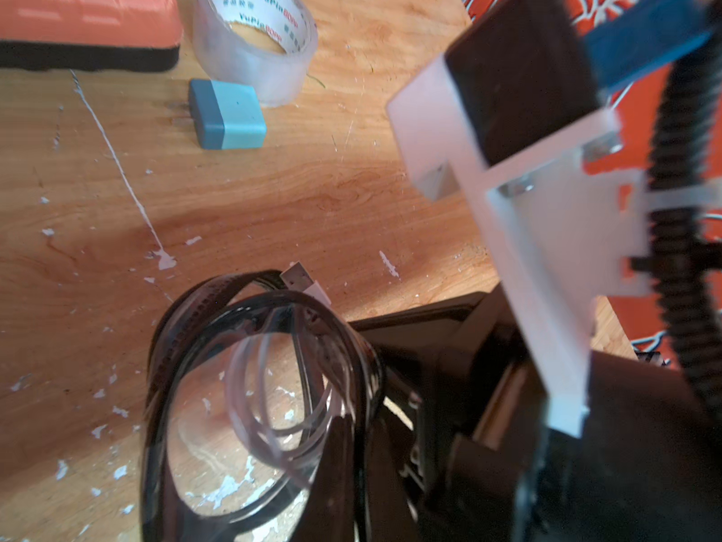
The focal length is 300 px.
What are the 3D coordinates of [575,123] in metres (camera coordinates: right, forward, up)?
(0.043, 0.059, 0.027)

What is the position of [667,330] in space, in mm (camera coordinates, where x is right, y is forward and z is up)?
(69, 67, -12)

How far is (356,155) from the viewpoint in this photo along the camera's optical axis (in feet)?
0.99

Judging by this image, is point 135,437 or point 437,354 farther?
point 135,437

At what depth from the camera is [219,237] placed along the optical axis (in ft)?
0.71

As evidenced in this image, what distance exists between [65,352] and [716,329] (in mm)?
253

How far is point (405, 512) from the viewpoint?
63 mm

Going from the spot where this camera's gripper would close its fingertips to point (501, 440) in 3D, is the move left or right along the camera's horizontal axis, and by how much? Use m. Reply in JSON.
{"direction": "right", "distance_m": 0.028}

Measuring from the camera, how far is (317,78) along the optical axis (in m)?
0.31

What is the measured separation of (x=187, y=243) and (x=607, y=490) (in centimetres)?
22.9

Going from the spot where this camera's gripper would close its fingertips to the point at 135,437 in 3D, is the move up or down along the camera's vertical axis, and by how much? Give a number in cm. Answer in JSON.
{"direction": "down", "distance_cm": 3.6}

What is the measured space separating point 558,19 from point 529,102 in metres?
0.02

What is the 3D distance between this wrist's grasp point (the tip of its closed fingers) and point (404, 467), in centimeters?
2.9

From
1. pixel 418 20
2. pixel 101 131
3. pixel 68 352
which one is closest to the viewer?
pixel 68 352

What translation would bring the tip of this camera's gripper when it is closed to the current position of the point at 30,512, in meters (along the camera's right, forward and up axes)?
(-0.152, 0.047, -0.055)

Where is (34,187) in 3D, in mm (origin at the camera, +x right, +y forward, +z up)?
(-188, 175, 45)

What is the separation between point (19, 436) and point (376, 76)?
398 mm

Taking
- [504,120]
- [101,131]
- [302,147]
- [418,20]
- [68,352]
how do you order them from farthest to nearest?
[418,20] → [302,147] → [101,131] → [68,352] → [504,120]

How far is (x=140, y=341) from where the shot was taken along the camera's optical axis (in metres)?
0.18

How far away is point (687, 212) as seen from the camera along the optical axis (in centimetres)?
6.3

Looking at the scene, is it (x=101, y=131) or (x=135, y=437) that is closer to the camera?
(x=135, y=437)

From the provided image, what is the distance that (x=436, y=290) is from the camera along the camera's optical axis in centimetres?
30.3

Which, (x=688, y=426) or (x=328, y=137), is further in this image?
(x=328, y=137)

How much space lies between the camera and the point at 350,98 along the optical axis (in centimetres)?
32.1

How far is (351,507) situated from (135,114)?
0.860ft

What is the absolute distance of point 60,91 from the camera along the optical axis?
0.19 metres
